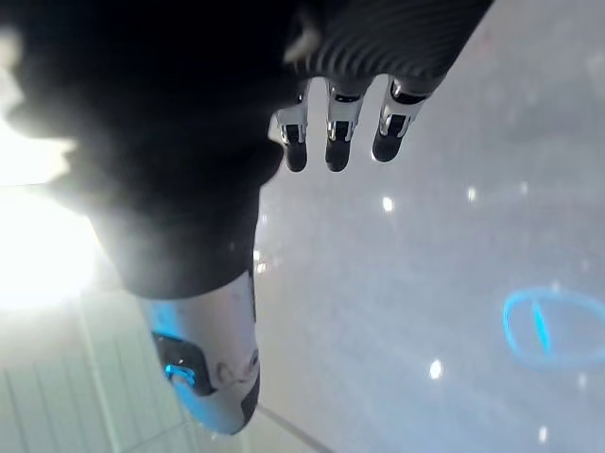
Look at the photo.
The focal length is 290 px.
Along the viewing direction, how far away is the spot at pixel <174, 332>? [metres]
0.081 metres.
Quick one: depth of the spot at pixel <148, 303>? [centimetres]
7.2 centimetres.
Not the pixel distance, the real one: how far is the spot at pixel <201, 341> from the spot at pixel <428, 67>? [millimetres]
104 millimetres.
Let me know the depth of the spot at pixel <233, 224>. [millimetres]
65 millimetres.
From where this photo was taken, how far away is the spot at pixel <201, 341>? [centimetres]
8.5 centimetres.
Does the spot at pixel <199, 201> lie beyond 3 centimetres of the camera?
Yep.
